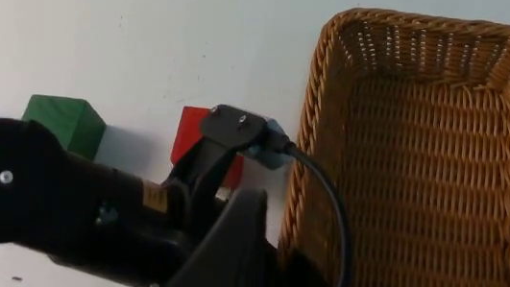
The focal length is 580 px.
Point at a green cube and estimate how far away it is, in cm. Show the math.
Position in the image: (63, 125)
Endpoints: (27, 104), (102, 136)
Span in pixels = sqrt((102 - 27)**2 + (136 - 104)**2) = 82 px
Physical span ~ 6.8 cm
Distance from the camera = focal length * physical span / span in pixels = 580 * 6.8 / 82 = 48.1 cm
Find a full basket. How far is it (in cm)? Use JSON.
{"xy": [435, 152], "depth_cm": 50.1}
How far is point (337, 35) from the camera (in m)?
0.498
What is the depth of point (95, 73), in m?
0.572
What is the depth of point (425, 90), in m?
0.535
